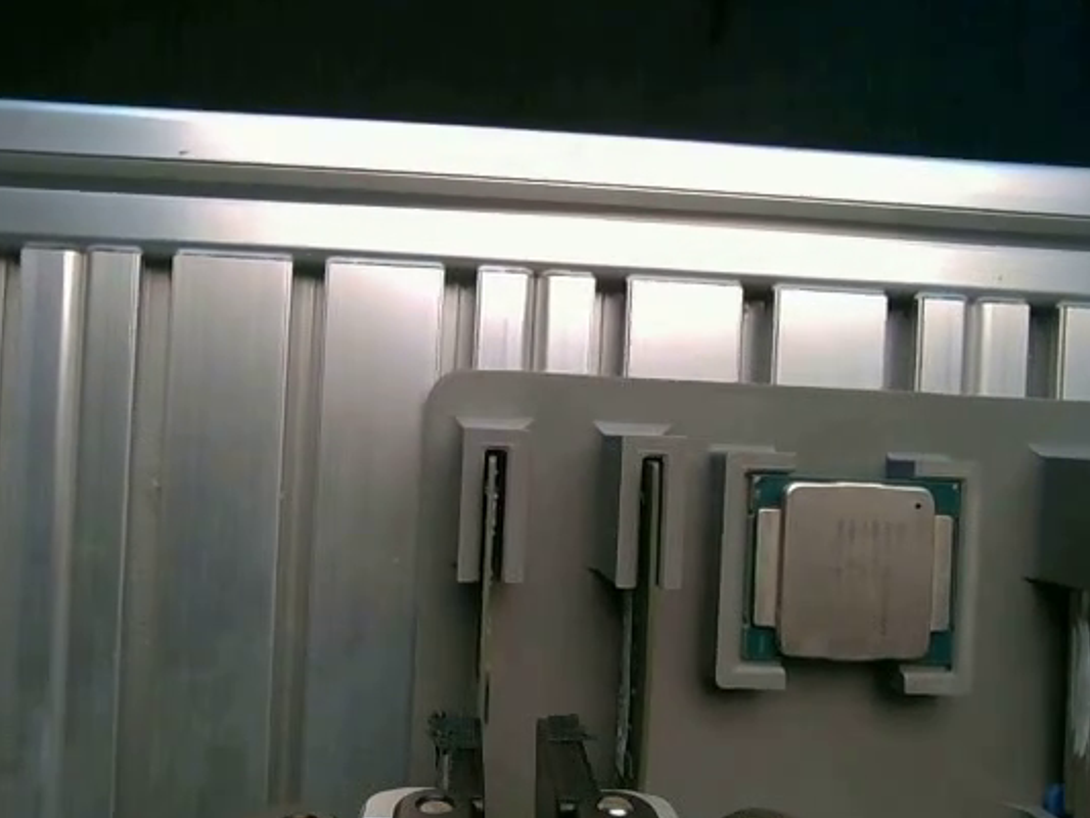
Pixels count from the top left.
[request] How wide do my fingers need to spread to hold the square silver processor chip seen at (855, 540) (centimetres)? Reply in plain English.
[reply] The width across the square silver processor chip seen at (855, 540) works out to 3.7 cm.
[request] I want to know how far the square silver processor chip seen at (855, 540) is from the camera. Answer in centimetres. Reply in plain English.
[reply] In camera coordinates, the square silver processor chip seen at (855, 540) has a depth of 19.4 cm.
